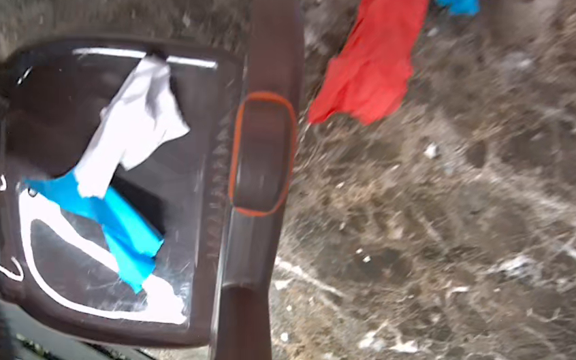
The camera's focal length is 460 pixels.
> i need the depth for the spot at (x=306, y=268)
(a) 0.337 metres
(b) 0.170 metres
a
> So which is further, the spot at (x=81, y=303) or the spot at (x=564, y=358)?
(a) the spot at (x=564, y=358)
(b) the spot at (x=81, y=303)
a
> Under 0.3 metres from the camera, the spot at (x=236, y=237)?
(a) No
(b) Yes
b
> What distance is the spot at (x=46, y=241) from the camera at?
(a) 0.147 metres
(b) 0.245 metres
b
